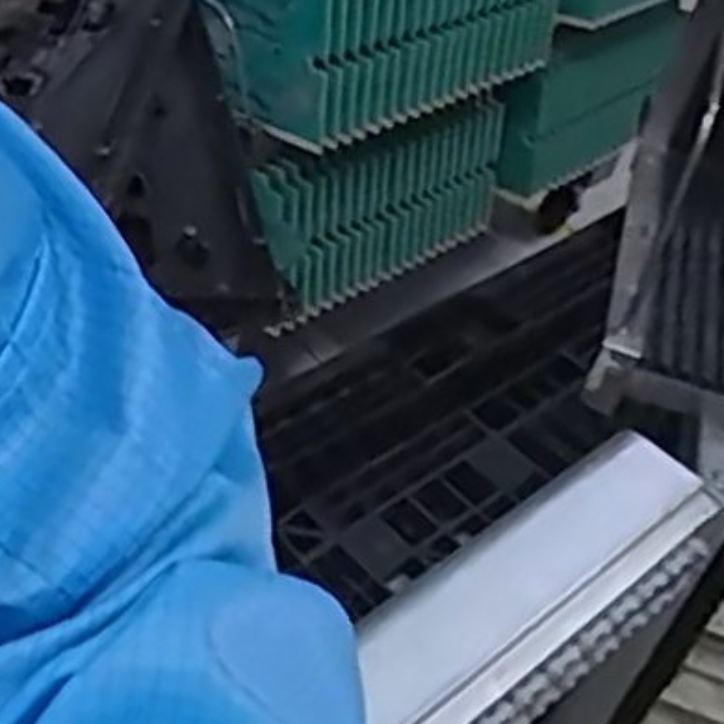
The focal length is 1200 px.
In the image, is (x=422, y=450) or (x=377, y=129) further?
(x=422, y=450)

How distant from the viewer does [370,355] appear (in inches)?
55.65

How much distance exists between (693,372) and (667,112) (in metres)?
0.199

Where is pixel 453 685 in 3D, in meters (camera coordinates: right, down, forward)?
(0.029, 0.106, 0.416)

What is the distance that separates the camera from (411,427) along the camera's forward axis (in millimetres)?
1353

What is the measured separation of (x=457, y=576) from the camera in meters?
0.453

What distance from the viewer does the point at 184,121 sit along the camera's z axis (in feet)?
2.130

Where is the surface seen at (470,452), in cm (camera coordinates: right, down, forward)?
(11.1, 9.3, 131.5)

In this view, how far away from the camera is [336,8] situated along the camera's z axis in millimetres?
990

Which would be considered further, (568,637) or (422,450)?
(422,450)

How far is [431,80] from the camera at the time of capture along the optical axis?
3.644ft

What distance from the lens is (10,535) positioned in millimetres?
303

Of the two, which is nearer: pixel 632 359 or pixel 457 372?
pixel 632 359

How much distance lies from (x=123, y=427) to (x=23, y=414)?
3.1 centimetres

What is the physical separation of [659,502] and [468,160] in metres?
0.834

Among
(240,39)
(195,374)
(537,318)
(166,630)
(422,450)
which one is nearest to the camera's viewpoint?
(166,630)

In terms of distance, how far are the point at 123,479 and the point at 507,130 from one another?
3.523ft

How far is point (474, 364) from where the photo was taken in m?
1.401

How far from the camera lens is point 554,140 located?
1343mm

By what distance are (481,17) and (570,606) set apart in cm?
76.4

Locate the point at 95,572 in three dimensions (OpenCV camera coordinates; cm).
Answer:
(-6.8, 5.3, 30.4)

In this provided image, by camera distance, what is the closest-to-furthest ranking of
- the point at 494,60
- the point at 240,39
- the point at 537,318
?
the point at 240,39
the point at 494,60
the point at 537,318

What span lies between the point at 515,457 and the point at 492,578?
867 millimetres
